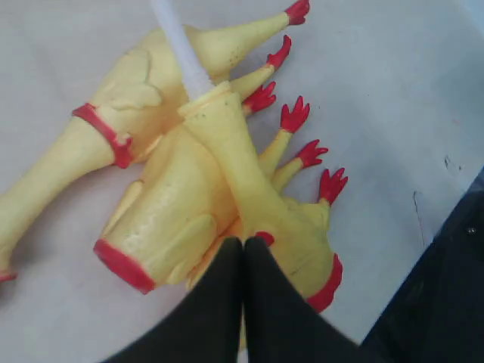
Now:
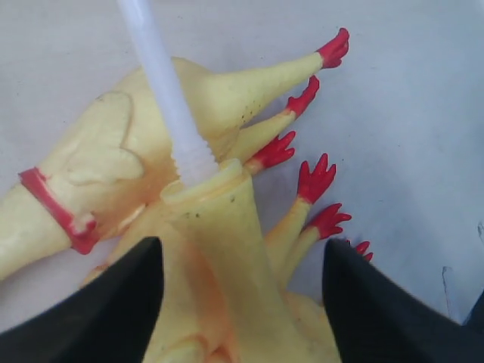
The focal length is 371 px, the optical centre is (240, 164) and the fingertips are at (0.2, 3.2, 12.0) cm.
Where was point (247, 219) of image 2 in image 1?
[238, 119]
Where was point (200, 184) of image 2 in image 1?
[203, 95]
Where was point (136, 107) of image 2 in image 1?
[153, 57]
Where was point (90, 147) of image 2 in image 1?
[123, 84]
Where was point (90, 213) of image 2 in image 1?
[127, 133]
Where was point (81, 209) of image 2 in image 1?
[121, 129]
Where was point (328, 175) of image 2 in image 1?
[304, 111]
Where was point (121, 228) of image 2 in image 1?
[147, 153]
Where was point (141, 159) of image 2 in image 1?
[160, 91]
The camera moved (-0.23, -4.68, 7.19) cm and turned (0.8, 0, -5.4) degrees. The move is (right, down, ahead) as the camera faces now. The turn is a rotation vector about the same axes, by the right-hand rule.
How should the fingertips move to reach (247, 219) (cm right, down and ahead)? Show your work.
In image 1: (238, 119)
Lens distortion: small
Without the rotation = (238, 119) rotated by (-0.8, 0, 5.4) degrees = (242, 124)
Disparity in y = 124 − 219 = -95 px
Pixels from centre = 124 − 164 = -40 px
Depth = (focal length × move down − pixels from centre × move ahead) ÷ disparity = (371 × (-4.68) − (-40) × 7.19) ÷ (-95) = (-1736.28 − (-287.6)) ÷ (-95) = -1448.68 ÷ (-95) = 15.2 cm
Right of the camera = (x − centre x) × depth ÷ focal length = (247 − 240) × 15.2 ÷ 371 = 0.3 cm
Down from the camera = (y − centre y) × depth ÷ focal length = (219 − 164) × 15.2 ÷ 371 = 2.3 cm
From the fingertips = (right, down, depth) − fingertips = (0.3, 2.3, 15.2) − (0.2, 3.2, 12.0) = (0.1, -0.9, 3.2) cm
Between the fingers? no
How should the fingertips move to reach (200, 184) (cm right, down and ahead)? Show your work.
In image 1: (203, 95)
Lens distortion: small
Without the rotation = (203, 95) rotated by (-0.8, 0, 5.4) degrees = (209, 97)
Disparity in y = 97 − 184 = -87 px
Pixels from centre = 97 − 164 = -67 px
Depth = (focal length × move down − pixels from centre × move ahead) ÷ disparity = (371 × (-4.68) − (-67) × 7.19) ÷ (-87) = (-1736.28 − (-481.73)) ÷ (-87) = -1254.55 ÷ (-87) = 14.4 cm
Right of the camera = (x − centre x) × depth ÷ focal length = (200 − 240) × 14.4 ÷ 371 = -1.6 cm
Down from the camera = (y − centre y) × depth ÷ focal length = (184 − 164) × 14.4 ÷ 371 = 0.8 cm
From the fingertips = (right, down, depth) − fingertips = (-1.6, 0.8, 14.4) − (0.2, 3.2, 12.0) = (-1.8, -2.4, 2.4) cm
Between the fingers? no
